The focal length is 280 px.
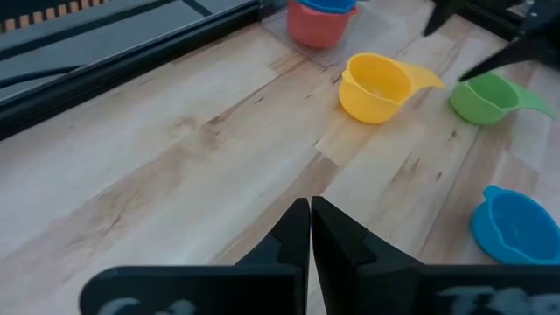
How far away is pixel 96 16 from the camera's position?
1.081ft

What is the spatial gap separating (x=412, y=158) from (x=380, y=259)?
0.276 m

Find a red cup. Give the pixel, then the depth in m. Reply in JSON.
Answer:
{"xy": [312, 24], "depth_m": 0.345}

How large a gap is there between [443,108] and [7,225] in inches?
17.81

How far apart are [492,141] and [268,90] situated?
0.283 m

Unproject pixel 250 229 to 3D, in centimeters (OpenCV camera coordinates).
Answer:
(-2.6, 5.7, 23.2)

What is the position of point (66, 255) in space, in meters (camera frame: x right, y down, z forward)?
(-0.152, 0.067, 0.198)

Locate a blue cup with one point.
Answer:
(331,4)

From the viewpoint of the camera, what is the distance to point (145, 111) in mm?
278

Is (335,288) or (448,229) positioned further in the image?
(448,229)

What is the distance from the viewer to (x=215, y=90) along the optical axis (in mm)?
311

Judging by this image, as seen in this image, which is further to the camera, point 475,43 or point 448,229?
point 475,43

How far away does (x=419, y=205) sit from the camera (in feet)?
0.902

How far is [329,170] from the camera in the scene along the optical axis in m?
0.279

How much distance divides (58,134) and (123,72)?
8.6 centimetres

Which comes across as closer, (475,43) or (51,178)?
(51,178)

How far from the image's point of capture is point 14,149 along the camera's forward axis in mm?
233

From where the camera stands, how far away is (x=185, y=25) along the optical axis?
339 millimetres

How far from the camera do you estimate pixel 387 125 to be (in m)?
0.329
